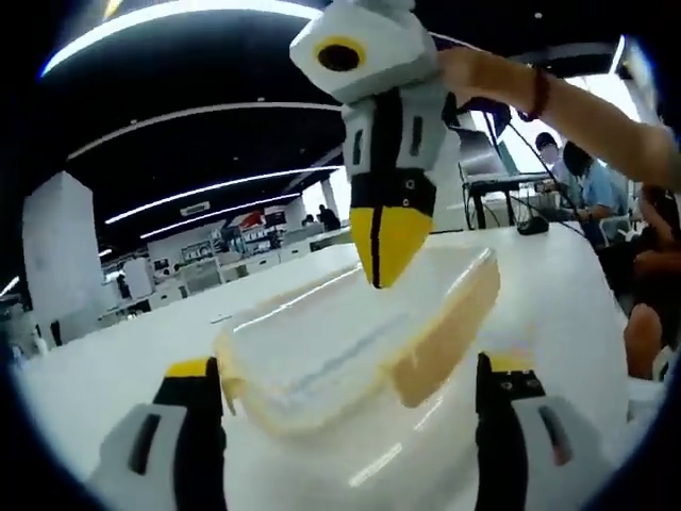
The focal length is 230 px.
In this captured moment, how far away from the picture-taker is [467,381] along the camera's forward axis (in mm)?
116

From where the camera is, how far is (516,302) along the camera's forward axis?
0.18 metres

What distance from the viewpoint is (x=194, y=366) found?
0.08 meters

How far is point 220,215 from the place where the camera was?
5.02 m

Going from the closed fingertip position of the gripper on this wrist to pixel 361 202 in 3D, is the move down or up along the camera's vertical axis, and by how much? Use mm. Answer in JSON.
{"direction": "up", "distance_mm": 81}

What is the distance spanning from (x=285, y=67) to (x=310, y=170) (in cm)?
324.2

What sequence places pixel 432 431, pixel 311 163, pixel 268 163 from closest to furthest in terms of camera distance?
pixel 432 431 < pixel 268 163 < pixel 311 163

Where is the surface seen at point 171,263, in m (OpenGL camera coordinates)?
(-4.309, -0.222, -4.346)

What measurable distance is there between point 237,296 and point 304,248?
200.5cm

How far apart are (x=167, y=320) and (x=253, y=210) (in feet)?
17.43

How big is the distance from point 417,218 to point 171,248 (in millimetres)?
6116

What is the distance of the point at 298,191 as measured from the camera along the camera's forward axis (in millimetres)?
5241

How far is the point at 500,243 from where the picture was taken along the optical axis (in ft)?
1.30

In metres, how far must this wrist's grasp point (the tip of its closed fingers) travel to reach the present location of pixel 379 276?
0.04

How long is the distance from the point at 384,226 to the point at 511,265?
0.27 meters

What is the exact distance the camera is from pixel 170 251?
435.8cm

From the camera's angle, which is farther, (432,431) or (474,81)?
(474,81)

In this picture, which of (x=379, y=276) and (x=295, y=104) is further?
(x=295, y=104)

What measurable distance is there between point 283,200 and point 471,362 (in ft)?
18.26

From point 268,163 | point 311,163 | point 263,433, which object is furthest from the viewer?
point 311,163

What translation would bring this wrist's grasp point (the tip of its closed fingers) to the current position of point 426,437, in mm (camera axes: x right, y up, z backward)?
(46, -48, 39)

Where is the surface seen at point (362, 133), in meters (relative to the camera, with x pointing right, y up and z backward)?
(0.011, 0.078, -0.130)

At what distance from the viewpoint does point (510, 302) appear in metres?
0.18

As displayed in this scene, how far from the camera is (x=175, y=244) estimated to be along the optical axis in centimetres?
442.8

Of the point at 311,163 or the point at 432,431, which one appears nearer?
the point at 432,431

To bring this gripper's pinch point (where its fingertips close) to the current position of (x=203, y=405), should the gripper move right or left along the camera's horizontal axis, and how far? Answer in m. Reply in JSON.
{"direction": "left", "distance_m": 0.050}

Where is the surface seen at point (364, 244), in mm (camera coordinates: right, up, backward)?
(11, 6, -132)
